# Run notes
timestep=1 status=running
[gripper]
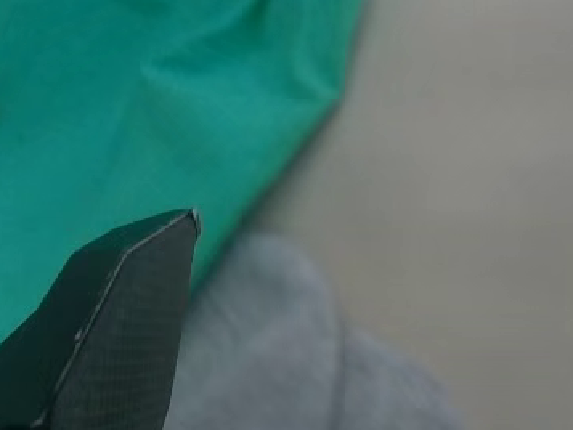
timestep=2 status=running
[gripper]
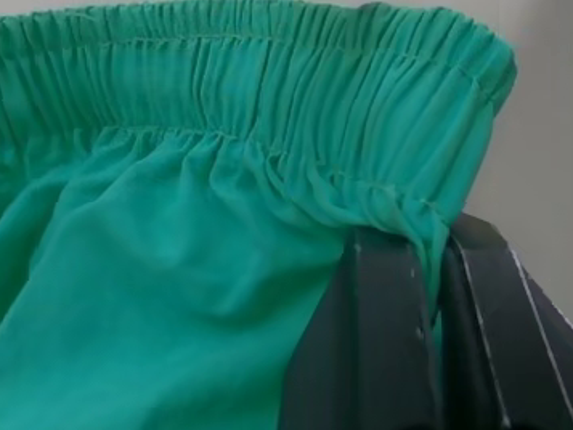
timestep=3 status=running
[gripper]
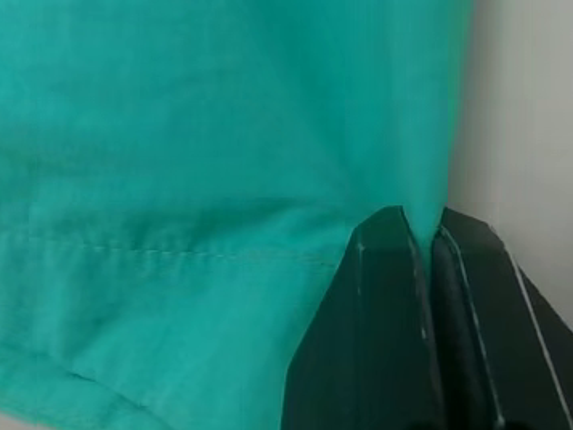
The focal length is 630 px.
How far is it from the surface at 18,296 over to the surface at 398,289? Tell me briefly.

approx 76 mm

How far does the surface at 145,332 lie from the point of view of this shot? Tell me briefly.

108 mm from the camera.

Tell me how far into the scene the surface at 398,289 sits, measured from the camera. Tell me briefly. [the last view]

Looks like 69 mm.

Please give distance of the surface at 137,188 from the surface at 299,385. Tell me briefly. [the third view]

Looks like 53 mm.

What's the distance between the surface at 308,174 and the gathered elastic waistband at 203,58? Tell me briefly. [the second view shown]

The distance is about 31 mm.

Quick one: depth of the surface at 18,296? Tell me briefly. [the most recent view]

116 mm from the camera.

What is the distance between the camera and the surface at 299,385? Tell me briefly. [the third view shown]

Somewhere near 65 mm.

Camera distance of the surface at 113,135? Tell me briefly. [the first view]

It's roughly 180 mm from the lens.

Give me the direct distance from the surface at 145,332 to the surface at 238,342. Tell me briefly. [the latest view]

roughly 17 mm

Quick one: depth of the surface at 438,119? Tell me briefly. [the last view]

85 mm, roughly.

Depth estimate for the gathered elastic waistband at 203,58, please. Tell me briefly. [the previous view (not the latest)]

The camera is 111 mm from the gathered elastic waistband at 203,58.

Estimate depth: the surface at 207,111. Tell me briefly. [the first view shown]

Its depth is about 170 mm.

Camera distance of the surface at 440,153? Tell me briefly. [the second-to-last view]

Looks like 85 mm.

